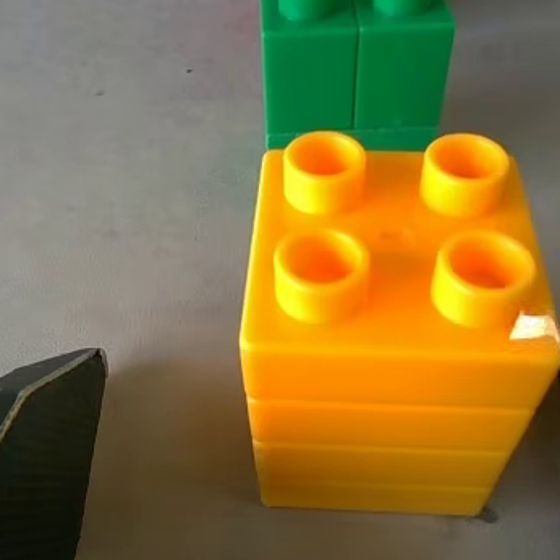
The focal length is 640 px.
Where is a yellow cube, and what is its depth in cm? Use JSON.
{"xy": [400, 326], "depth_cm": 6.7}
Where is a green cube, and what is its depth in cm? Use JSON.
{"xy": [358, 36], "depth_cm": 10.7}
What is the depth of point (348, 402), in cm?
7.2
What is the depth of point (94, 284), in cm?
11.7
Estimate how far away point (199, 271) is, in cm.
11.8
